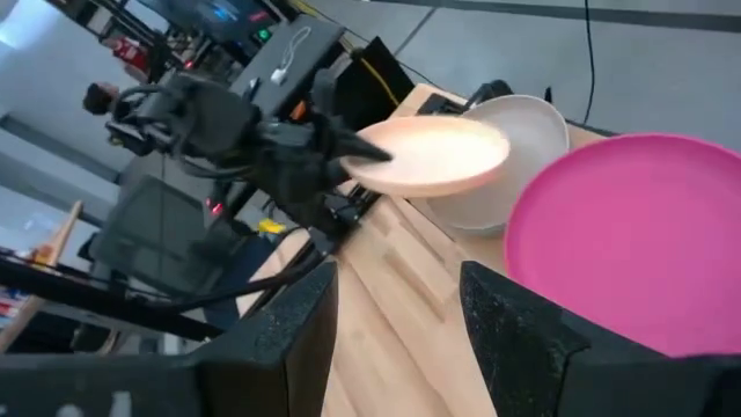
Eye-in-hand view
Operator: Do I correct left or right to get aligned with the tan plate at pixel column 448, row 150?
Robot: right
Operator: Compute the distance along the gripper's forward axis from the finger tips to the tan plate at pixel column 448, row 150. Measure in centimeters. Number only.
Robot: 36.3
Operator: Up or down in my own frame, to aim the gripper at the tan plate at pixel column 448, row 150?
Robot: down
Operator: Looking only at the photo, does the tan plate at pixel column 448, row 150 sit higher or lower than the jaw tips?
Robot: higher
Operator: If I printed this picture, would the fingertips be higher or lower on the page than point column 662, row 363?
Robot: higher
